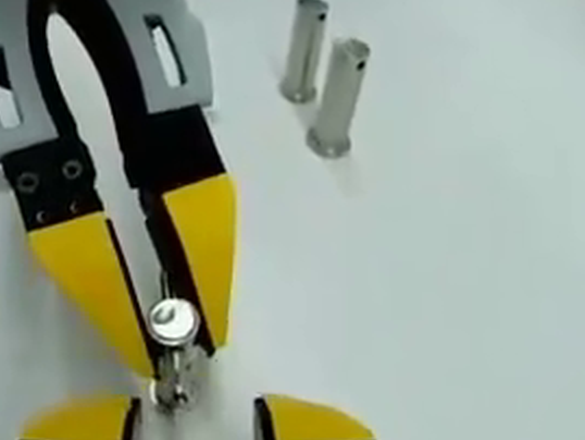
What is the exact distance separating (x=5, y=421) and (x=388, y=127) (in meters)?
0.261

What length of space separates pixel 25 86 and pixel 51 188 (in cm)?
3.0

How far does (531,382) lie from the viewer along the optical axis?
18.9 centimetres

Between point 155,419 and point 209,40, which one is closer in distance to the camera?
point 155,419

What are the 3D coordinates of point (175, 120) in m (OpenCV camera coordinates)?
(-0.032, -0.027, 0.122)

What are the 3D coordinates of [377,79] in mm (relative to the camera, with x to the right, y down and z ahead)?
(65, -100, 326)

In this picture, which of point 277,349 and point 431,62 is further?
point 431,62

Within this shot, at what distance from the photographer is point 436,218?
0.243 metres

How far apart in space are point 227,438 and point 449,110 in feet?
0.864

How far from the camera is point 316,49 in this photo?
0.267 m

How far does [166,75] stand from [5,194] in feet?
0.444

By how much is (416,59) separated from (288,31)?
0.355ft

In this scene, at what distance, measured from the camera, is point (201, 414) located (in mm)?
157

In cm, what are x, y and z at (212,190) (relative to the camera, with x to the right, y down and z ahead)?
(-2.1, -0.8, 12.3)

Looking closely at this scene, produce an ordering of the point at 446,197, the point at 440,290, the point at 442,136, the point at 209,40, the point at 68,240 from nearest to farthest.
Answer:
the point at 68,240, the point at 440,290, the point at 446,197, the point at 442,136, the point at 209,40

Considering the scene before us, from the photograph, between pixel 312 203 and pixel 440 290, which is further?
pixel 312 203

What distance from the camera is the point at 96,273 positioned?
0.340 feet

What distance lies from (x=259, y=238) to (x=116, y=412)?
128 millimetres

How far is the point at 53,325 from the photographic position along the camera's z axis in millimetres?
165

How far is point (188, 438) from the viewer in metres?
0.150

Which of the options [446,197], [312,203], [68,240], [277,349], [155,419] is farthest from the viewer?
[446,197]

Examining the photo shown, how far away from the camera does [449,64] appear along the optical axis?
1.200 ft

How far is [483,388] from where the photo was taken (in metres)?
0.184
